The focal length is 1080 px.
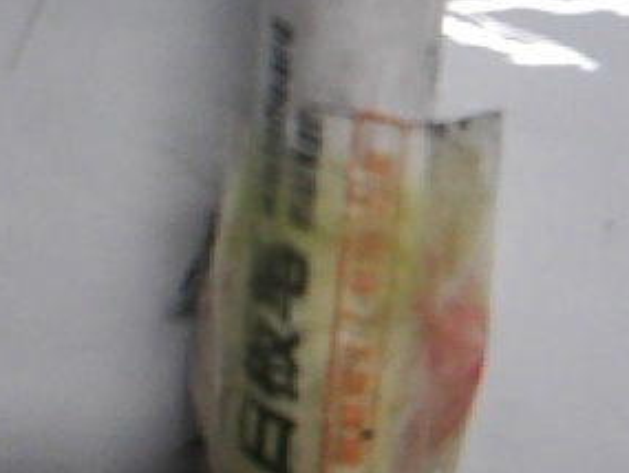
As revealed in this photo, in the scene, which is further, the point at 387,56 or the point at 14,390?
the point at 14,390

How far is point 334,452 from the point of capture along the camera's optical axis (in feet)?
0.304

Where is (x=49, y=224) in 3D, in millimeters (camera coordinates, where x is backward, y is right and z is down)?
(-105, -26, -1)

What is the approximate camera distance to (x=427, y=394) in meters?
0.106

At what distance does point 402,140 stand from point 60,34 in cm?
3.4

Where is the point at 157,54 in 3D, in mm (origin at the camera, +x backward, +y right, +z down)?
(-103, -15, -17)

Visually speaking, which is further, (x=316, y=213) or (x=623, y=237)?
(x=623, y=237)

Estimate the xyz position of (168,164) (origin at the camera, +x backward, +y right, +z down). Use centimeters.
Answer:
(-10.6, -1.4, -0.7)

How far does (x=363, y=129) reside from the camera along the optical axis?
0.290ft

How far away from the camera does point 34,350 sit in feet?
0.354

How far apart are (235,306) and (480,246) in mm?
28

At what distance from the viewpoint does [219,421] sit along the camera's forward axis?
3.82 inches

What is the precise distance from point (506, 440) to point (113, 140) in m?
0.055

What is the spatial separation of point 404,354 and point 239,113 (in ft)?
0.095

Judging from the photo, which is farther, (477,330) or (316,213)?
(477,330)

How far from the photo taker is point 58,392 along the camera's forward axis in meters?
0.109

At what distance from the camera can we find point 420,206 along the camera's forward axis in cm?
9.6

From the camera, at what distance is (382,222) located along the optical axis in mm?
90

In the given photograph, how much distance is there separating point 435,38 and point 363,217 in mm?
17

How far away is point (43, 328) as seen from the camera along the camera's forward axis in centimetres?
10.8
